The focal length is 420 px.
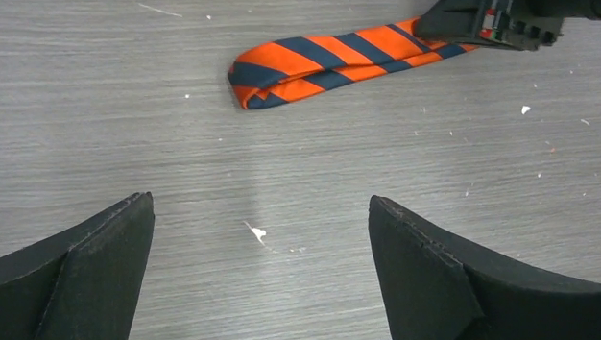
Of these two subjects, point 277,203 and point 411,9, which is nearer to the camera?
point 277,203

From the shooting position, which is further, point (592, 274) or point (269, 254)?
point (592, 274)

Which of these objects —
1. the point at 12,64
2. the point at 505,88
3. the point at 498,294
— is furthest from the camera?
the point at 505,88

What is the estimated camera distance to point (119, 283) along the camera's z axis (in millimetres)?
113

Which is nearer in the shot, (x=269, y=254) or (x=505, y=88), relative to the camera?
(x=269, y=254)

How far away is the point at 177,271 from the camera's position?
0.323 m

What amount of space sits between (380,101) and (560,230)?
20.7 cm

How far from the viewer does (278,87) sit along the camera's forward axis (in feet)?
1.101

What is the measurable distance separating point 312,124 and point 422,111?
104mm

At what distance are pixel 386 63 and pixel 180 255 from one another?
239mm

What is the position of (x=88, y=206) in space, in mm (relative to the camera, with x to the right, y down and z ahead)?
(-166, 28, 312)

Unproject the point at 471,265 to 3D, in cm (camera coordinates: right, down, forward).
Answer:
(3.4, 1.9, 8.7)

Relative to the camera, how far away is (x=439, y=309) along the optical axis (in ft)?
0.306

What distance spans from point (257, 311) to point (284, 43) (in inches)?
8.39

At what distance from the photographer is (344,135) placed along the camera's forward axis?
36.5 centimetres

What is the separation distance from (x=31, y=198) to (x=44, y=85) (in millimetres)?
91

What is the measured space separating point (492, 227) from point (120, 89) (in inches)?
13.61

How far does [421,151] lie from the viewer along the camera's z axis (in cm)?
38.0

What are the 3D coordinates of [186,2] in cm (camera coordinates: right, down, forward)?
(-9.8, -14.4, 34.4)

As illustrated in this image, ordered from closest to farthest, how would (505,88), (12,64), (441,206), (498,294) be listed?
1. (498,294)
2. (12,64)
3. (441,206)
4. (505,88)

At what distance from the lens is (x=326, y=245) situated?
353mm

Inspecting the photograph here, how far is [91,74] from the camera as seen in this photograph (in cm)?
32.1

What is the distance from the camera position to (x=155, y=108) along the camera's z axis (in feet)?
1.085
